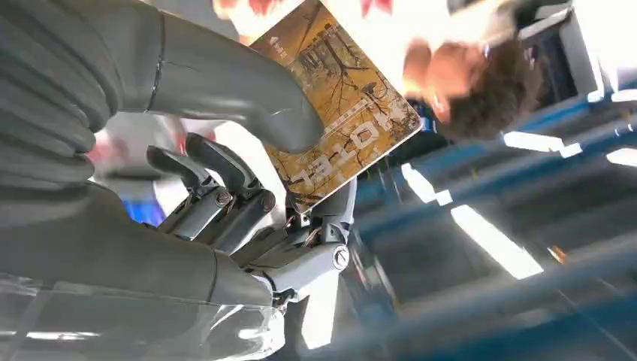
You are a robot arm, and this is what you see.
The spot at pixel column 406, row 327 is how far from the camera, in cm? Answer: 220.0 cm.
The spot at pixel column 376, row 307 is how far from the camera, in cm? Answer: 221.1 cm.
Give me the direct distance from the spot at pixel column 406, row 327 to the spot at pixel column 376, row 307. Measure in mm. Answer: 238 mm.
